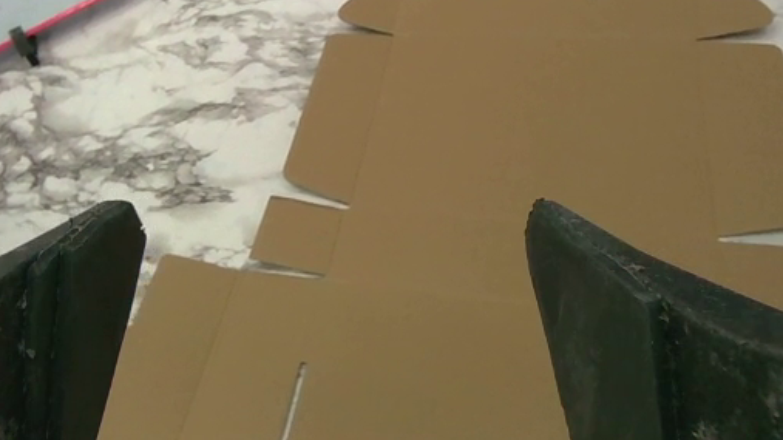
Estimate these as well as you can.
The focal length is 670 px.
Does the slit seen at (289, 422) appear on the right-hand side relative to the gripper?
no
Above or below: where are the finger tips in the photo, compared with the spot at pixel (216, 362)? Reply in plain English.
The finger tips appear above the spot at pixel (216, 362) in the photo.
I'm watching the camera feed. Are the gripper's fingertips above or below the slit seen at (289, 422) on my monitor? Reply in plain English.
In the camera image, the gripper's fingertips are above the slit seen at (289, 422).
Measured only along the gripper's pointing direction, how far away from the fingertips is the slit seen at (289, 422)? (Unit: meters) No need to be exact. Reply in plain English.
In the pointing direction, the distance still to close between the jaws and the slit seen at (289, 422) is 0.05 meters.
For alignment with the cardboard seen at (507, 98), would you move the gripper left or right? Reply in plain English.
To line up with the cardboard seen at (507, 98), the gripper must shift right.
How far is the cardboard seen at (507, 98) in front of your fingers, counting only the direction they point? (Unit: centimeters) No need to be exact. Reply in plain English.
Measured along the approach axis, the fingertips are short of the cardboard seen at (507, 98) by 29 centimeters.
